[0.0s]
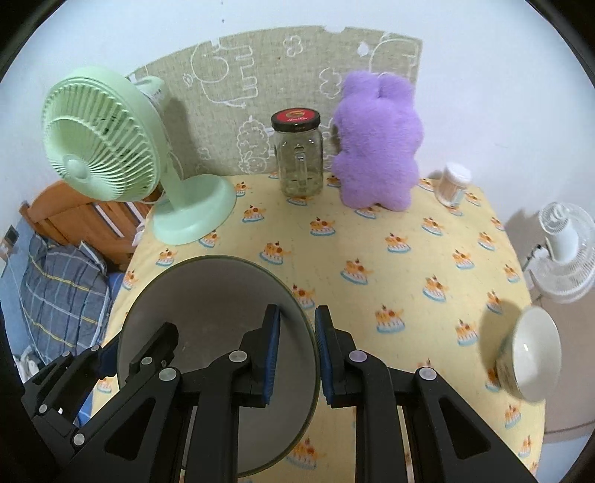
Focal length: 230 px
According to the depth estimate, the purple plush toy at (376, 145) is 27.7 centimeters from the camera.
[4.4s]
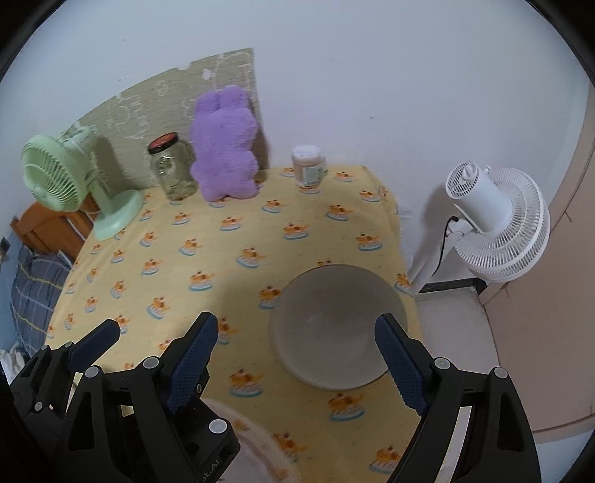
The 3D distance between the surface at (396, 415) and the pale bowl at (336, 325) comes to 13.0 centimeters.
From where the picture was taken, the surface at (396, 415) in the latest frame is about 19.0 centimeters away.
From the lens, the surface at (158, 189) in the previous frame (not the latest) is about 47.3 centimeters away.
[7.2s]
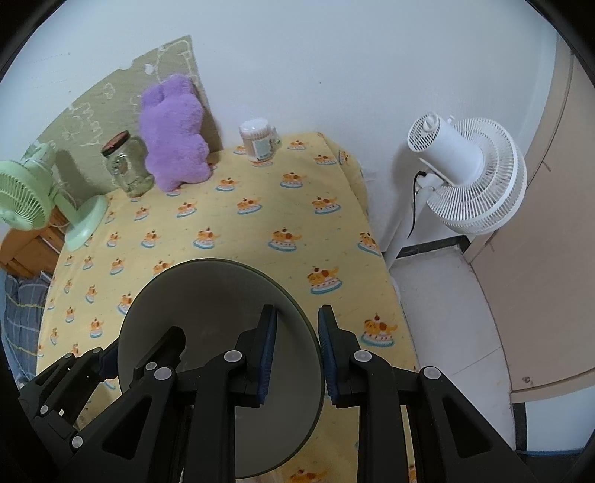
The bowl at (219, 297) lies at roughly 13.5 centimeters from the camera.
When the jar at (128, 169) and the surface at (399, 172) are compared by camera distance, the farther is the surface at (399, 172).
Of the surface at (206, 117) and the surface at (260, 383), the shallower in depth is the surface at (260, 383).
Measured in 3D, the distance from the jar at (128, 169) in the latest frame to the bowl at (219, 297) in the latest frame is 40.5 centimeters.
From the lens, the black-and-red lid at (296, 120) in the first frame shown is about 27.6 centimeters away.
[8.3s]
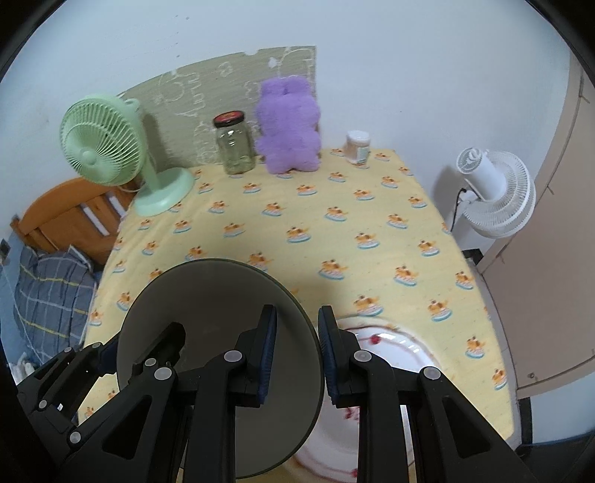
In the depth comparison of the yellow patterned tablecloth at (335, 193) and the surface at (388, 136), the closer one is the yellow patterned tablecloth at (335, 193).
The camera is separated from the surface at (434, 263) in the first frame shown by 29.0 centimeters.
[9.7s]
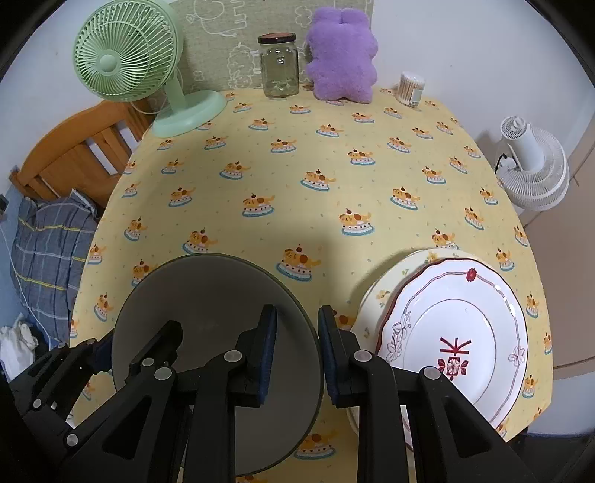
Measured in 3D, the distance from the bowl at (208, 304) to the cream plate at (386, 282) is 13.7 centimeters.
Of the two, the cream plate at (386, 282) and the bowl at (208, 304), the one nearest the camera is the bowl.
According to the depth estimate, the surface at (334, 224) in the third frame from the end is 30.7 centimeters from the camera.
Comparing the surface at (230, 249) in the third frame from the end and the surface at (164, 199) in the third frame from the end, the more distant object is the surface at (164, 199) in the third frame from the end.
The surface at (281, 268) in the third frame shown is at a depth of 27.9 centimeters.
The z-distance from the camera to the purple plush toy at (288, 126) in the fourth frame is 41.3 centimeters.
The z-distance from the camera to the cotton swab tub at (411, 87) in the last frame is 34.1 centimeters.
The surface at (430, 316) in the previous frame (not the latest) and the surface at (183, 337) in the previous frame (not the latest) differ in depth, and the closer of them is the surface at (183, 337) in the previous frame (not the latest).
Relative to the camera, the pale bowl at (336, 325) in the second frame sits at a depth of 24.1 centimeters.
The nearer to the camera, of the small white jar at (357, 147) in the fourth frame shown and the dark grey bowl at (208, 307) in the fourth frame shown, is the dark grey bowl.
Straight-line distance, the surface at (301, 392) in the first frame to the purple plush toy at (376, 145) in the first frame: 30.4 centimeters.
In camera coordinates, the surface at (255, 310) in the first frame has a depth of 13.4 centimeters.
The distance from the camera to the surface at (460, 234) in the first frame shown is 31.4 centimeters.
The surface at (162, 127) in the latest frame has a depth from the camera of 34.9 centimeters.
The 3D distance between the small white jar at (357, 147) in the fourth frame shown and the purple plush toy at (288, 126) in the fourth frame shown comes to 16.5 centimeters.
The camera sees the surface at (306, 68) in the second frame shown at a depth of 32.1 centimeters.
